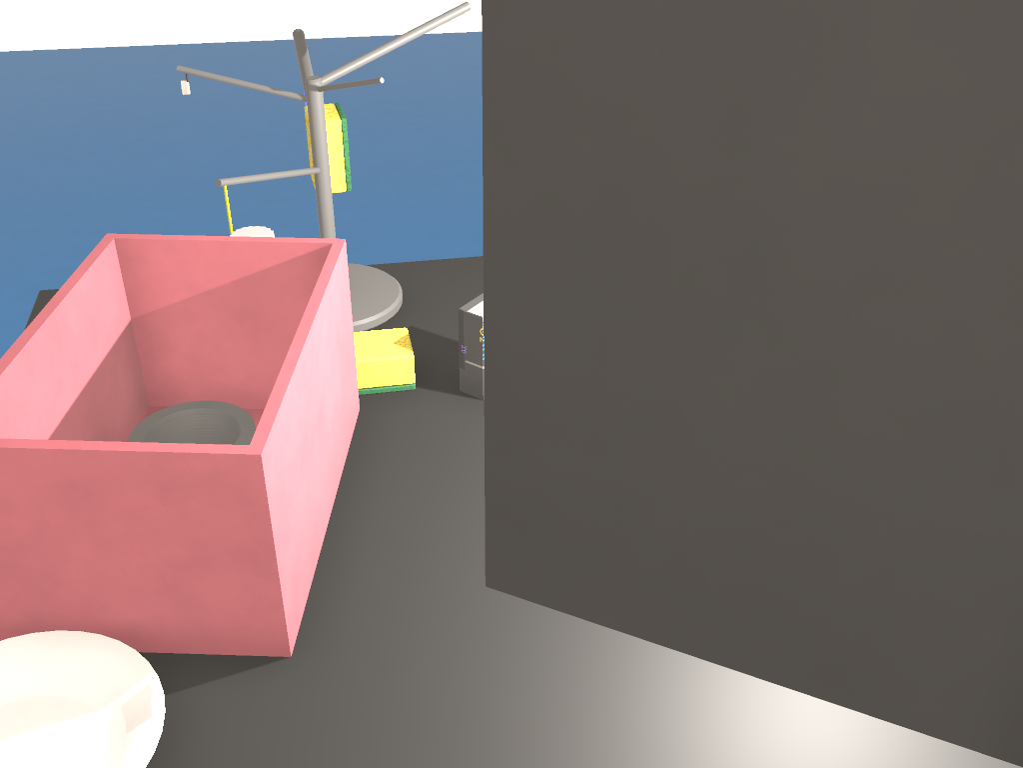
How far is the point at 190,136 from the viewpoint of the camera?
386.2 cm

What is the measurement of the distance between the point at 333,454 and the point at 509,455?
14.27 inches

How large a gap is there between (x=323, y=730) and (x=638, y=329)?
0.368m

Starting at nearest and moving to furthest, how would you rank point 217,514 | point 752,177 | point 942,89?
point 942,89
point 752,177
point 217,514

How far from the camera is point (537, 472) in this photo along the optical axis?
1.666 feet

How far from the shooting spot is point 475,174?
357.3cm

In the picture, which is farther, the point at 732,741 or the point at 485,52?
the point at 732,741

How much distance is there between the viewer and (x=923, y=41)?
343 mm

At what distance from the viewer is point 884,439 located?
1.378 ft

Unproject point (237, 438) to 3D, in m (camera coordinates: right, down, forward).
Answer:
(-0.228, 0.045, 0.876)

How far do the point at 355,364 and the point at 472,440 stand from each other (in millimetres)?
124

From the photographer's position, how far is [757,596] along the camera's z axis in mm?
488

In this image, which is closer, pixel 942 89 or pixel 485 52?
pixel 942 89

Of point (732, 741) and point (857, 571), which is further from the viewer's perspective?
point (732, 741)

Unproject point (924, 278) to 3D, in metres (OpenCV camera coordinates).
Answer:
(0.150, -0.038, 0.381)

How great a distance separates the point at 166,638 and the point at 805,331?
49.5cm

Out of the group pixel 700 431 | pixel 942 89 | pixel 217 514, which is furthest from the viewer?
pixel 217 514

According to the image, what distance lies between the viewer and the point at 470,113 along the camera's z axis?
4.108m

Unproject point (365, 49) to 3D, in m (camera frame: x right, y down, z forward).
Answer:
(-0.675, -1.542, 4.860)

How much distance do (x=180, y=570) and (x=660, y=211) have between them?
420 millimetres

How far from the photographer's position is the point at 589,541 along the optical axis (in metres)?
0.516

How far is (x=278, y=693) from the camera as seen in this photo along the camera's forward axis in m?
0.687

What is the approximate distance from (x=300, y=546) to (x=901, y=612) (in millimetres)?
419
